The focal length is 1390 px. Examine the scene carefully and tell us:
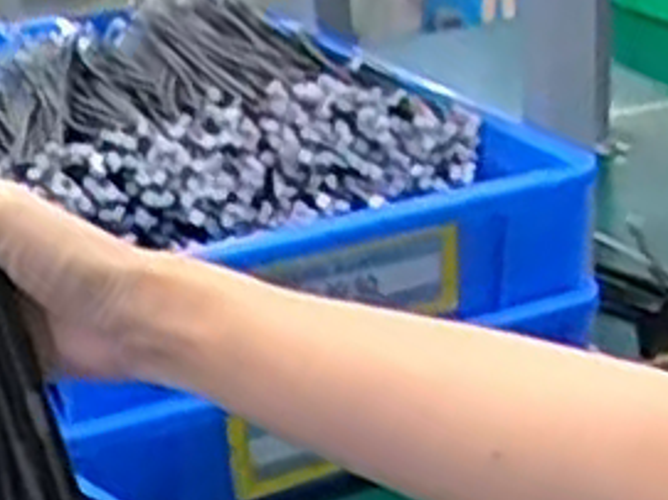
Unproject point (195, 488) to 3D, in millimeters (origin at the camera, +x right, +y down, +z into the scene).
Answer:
(-65, 113, 652)

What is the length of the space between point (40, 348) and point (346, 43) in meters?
0.511

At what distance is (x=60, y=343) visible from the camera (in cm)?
46.8

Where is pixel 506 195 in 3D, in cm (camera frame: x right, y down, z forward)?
(8.2, -2.6, 65.9)

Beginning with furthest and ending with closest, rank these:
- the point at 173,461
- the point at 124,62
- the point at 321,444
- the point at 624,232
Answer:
the point at 624,232 → the point at 124,62 → the point at 173,461 → the point at 321,444

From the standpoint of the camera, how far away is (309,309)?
0.449 meters

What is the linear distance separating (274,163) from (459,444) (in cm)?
33.4

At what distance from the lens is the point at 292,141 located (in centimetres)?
72.4

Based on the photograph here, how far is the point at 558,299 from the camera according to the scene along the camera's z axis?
2.303 feet

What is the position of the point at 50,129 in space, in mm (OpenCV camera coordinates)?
(-152, -64, 748)

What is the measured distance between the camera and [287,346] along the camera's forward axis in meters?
0.443

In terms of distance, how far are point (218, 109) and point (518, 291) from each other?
0.181 m

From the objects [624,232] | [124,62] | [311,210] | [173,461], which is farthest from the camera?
[624,232]

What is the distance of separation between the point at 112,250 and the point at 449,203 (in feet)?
0.752

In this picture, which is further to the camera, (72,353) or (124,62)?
(124,62)

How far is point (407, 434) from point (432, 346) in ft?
0.094

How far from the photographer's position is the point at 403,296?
665 mm

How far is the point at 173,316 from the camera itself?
1.524 ft

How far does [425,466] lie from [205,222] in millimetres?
314

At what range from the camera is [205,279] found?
46.3 cm

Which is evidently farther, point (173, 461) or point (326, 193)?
point (326, 193)

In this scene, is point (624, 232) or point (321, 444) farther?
point (624, 232)

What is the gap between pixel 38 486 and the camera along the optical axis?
45.7 centimetres
